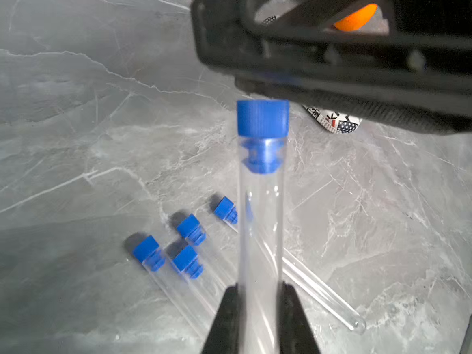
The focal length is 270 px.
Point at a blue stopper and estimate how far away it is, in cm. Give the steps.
Position in the image: (146, 252)
Edges: (140, 243), (161, 266)
Size in the image = √((161 − 140)² + (266 − 243)²) = 31 px
Physical size ≈ 2.0 cm
Depth = focal length × physical size ÷ size in the image = 270 × 2.0 ÷ 31 = 17.4 cm
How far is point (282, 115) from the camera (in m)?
0.082
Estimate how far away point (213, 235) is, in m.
0.220
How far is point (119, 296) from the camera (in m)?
0.178
